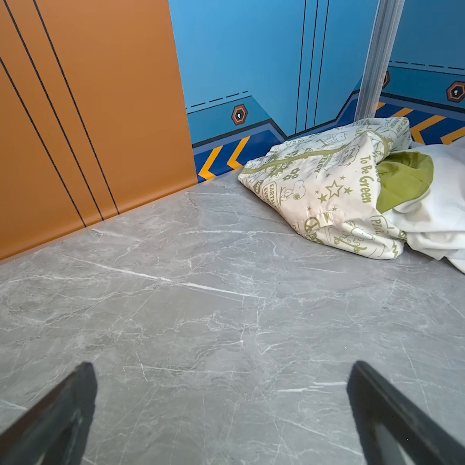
Lining my fingers up with the cream green-printed cloth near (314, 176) takes a sideways move of 6 inches right.
